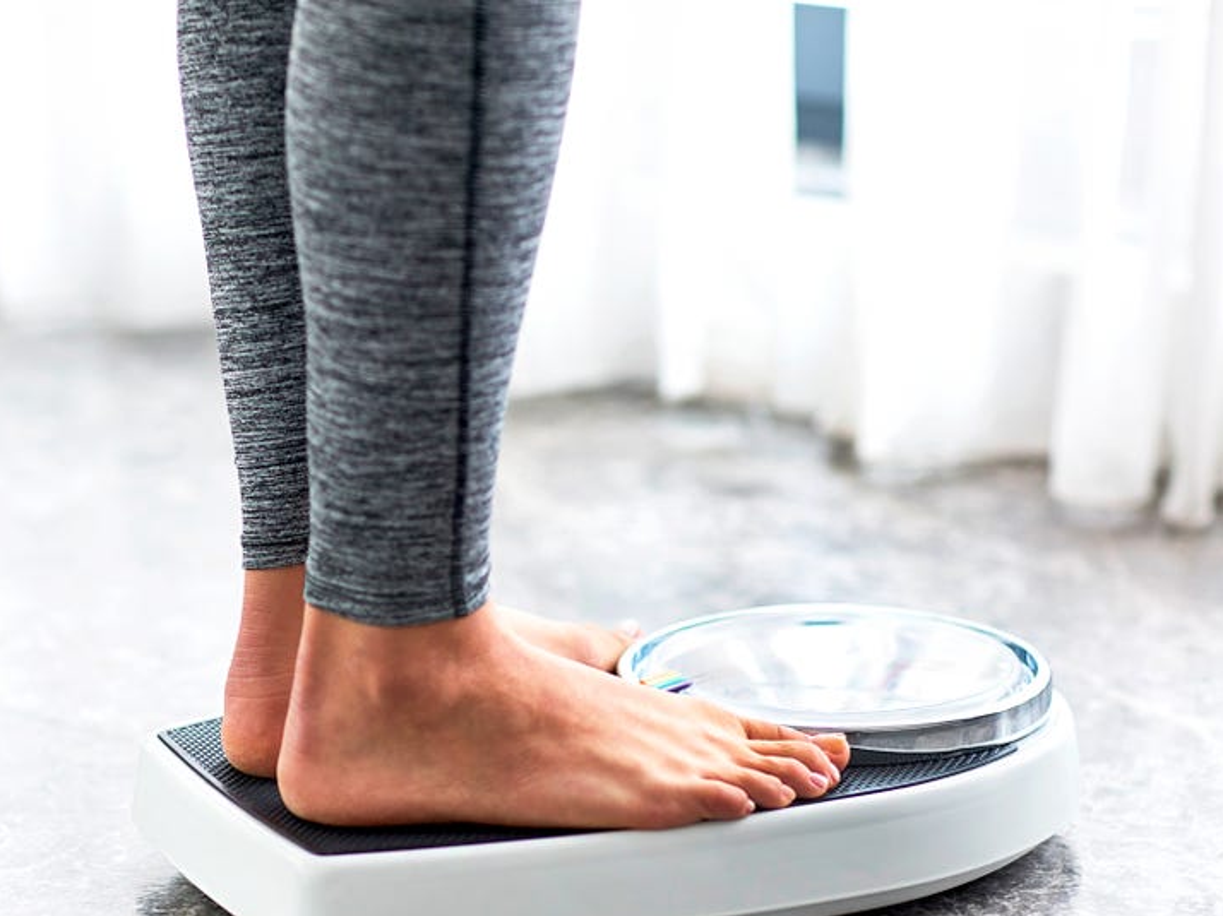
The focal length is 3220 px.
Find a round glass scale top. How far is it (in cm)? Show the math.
Location: (855, 673)
Opposite edges: (629, 649), (1050, 694)
Span in pixels = sqrt((1050 - 629)^2 + (694 - 649)^2) = 423 px
True span ≈ 19.2 cm
Depth = focal length * true span / span in pixels = 3220 * 19.2 / 423 = 146.2 cm
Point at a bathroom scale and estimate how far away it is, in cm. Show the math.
Location: (607, 892)
Opposite edges: (196, 886), (1073, 728)
Span in pixels = sqrt((1073 - 196)^2 + (886 - 728)^2) = 891 px
True span ≈ 37.1 cm
Depth = focal length * true span / span in pixels = 3220 * 37.1 / 891 = 134.1 cm
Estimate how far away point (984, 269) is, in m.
1.948
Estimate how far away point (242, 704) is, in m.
1.383
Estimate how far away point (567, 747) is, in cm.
131.6
